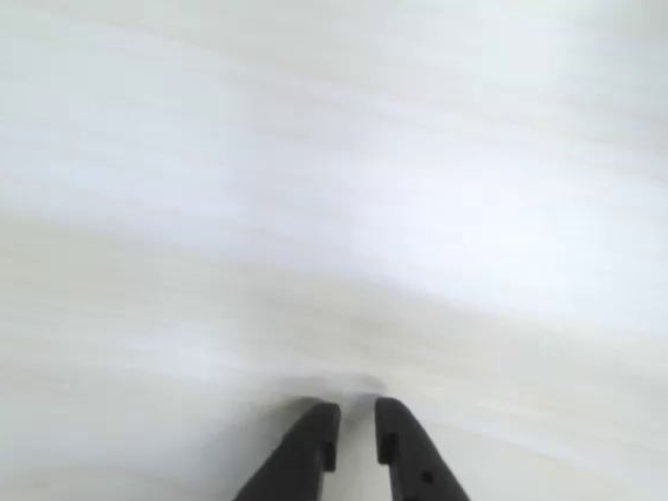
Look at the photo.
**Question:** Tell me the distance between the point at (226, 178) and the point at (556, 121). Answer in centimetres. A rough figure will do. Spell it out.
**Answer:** Ten centimetres.

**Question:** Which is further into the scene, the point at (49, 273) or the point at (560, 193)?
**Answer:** The point at (560, 193).

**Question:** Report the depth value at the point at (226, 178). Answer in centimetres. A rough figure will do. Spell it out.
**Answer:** Twelve centimetres.

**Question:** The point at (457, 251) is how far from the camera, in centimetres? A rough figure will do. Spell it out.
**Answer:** Thirteen centimetres.

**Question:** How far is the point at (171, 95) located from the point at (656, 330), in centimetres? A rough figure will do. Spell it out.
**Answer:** Seventeen centimetres.

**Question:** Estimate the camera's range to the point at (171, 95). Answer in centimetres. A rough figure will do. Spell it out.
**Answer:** Twelve centimetres.

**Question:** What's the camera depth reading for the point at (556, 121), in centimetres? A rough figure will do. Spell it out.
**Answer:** Fourteen centimetres.

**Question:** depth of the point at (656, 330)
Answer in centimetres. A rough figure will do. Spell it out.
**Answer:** Thirteen centimetres.

